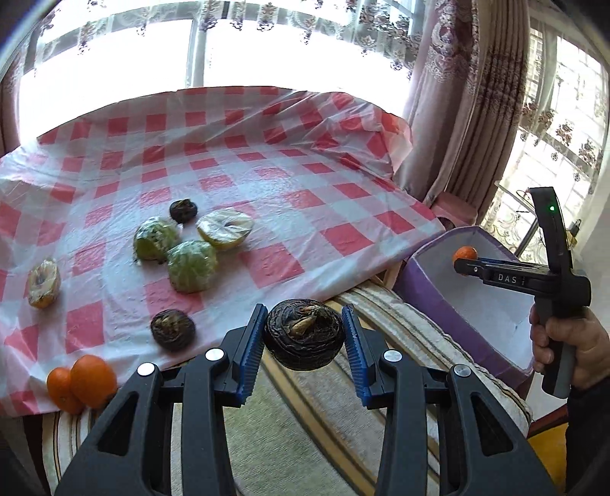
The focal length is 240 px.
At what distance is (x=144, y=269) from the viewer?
0.223 metres

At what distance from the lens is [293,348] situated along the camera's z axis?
3.74 inches

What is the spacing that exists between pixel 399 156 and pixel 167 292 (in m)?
0.579

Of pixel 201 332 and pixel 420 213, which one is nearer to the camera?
pixel 201 332

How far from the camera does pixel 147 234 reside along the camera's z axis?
0.217 metres

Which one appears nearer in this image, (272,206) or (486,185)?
(272,206)

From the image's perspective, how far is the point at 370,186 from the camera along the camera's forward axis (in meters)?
0.472

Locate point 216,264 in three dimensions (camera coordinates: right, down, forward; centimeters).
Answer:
(-9.0, 1.1, 22.4)

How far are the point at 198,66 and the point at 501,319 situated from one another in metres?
1.099

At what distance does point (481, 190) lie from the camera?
1259mm

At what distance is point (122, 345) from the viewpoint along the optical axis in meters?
0.153

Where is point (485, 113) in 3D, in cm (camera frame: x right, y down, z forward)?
(120.6, -94.1, 102.4)

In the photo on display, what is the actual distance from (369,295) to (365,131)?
0.412 meters

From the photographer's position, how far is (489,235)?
1.361 ft

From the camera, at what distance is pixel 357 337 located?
0.088 metres

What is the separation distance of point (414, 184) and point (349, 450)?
51.37 inches

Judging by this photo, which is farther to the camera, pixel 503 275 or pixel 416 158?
pixel 416 158

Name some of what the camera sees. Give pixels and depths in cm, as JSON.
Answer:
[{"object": "striped blanket", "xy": [305, 420], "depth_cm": 11.8}, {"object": "dark wrinkled fruit", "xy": [304, 335], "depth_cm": 9.9}, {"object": "checked plastic sheet", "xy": [214, 160], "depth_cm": 47.2}]
